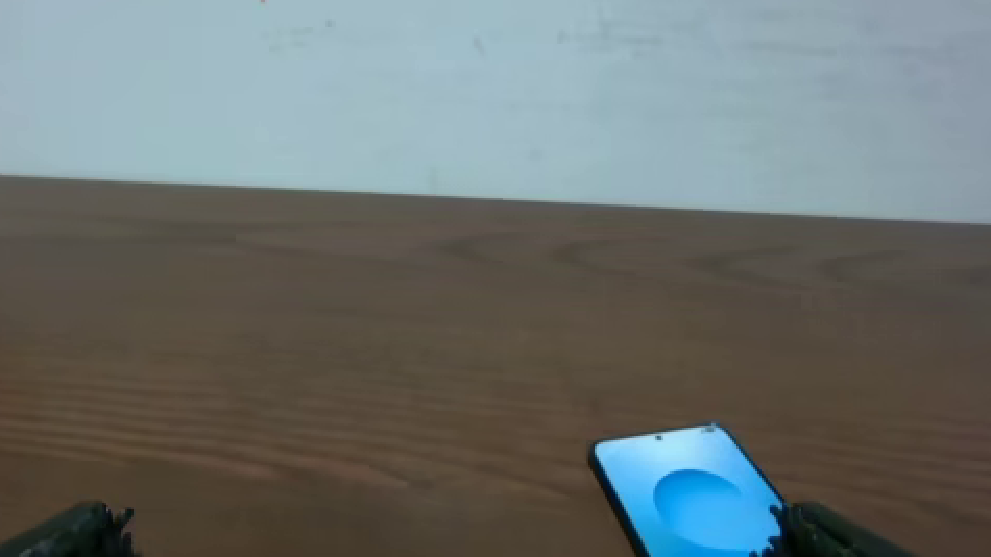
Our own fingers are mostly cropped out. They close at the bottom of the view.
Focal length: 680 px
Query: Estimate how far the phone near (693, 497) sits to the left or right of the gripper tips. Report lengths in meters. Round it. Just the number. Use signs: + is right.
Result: +0.12
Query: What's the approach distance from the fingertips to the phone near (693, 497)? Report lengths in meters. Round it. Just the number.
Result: 0.17
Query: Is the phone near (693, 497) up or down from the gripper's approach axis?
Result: down
